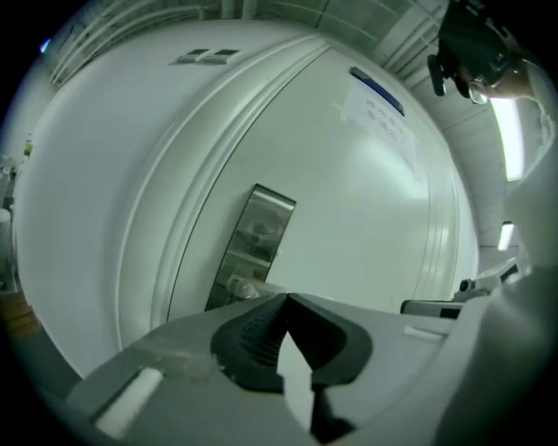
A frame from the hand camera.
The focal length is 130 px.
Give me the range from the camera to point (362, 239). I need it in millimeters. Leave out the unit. 233
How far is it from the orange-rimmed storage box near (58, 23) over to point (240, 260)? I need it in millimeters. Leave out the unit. can't see any orange-rimmed storage box
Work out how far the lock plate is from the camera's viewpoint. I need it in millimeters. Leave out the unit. 182
